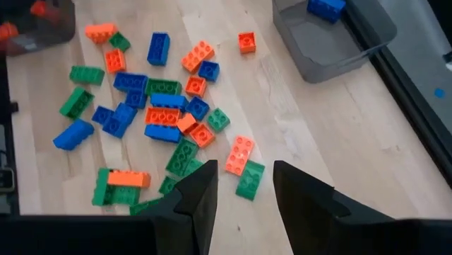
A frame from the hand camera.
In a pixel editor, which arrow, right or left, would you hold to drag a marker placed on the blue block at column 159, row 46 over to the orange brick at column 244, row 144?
right
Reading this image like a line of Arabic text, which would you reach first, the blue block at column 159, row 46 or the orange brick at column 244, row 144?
the orange brick
